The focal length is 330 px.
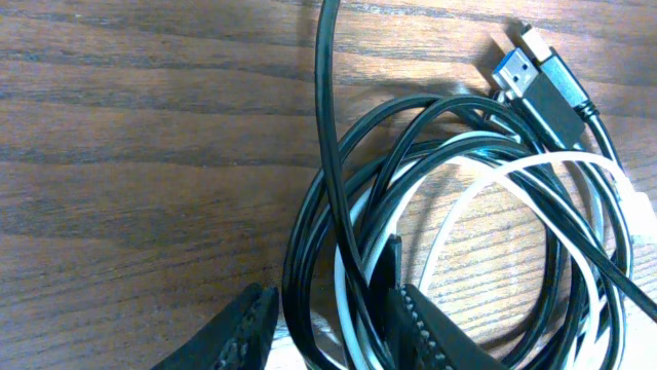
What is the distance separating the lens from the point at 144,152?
0.09 metres

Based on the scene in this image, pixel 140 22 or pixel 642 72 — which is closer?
pixel 140 22

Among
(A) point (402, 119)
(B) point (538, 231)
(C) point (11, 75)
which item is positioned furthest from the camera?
(B) point (538, 231)

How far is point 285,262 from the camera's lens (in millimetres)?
95

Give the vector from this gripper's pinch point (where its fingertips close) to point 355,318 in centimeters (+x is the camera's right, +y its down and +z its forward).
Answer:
(0.8, 0.5, 0.1)

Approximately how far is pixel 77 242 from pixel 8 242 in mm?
14

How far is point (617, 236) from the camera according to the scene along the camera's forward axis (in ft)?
0.45

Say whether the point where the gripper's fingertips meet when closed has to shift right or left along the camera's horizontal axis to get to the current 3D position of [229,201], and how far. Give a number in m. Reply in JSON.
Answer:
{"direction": "left", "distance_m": 0.028}

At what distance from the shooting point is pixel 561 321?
0.445ft

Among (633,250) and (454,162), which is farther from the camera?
(633,250)

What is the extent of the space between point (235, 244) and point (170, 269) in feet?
0.06

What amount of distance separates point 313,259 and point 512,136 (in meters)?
0.09

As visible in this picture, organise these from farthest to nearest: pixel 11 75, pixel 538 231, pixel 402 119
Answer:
pixel 538 231
pixel 402 119
pixel 11 75

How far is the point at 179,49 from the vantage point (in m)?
0.09

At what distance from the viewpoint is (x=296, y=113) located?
0.331 feet

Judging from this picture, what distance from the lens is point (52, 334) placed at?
8.2 centimetres

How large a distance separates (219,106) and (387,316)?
7.5cm

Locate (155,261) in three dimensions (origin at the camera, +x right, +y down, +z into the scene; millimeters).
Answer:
(-47, 20, 89)

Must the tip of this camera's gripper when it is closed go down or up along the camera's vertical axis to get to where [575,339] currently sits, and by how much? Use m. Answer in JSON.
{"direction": "down", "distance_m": 0.026}

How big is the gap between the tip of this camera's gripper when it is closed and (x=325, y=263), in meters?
0.01

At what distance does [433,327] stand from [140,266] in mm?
75

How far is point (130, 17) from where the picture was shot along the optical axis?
0.284 ft

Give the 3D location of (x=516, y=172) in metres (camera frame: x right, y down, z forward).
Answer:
(0.065, -0.005, 0.116)

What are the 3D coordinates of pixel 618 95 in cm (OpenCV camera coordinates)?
(12.8, -4.0, 14.7)

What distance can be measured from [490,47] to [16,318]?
165 millimetres

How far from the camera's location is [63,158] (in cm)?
8.2
